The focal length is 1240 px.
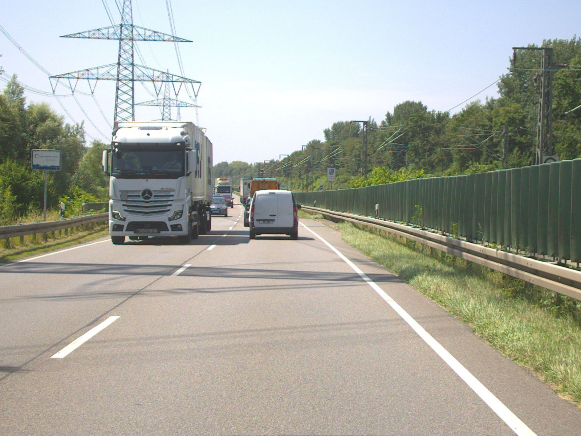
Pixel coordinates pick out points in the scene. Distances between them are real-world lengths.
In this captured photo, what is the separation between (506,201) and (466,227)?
182 inches

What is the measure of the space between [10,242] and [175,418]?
25.4m

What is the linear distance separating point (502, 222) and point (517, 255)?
11.9 feet

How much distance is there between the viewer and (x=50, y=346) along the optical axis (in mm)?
12556

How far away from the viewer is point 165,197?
39935mm

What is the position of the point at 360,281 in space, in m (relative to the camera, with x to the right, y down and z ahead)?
(1.24, 1.13, 22.17)

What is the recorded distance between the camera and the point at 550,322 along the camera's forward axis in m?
14.0

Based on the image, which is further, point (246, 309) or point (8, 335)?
point (246, 309)

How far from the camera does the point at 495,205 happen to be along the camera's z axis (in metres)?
21.5

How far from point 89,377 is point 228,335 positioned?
343 cm

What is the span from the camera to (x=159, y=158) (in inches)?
1655

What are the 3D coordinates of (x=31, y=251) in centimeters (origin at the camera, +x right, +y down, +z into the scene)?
(-660, 85, 3168)

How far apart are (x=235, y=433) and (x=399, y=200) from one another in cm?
3327

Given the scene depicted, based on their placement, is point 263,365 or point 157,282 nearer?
point 263,365

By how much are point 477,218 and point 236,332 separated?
10.5 m

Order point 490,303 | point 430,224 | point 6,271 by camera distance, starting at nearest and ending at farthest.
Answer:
point 490,303 → point 6,271 → point 430,224

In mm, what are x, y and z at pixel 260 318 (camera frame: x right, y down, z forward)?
(-382, 1255, 15672)

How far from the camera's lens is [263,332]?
14050 mm

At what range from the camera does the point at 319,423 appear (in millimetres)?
8439

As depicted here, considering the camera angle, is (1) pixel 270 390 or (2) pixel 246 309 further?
(2) pixel 246 309

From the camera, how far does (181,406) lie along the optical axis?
29.5ft

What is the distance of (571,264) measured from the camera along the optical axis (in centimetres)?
1534

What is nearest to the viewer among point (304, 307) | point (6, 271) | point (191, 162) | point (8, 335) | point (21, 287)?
point (8, 335)
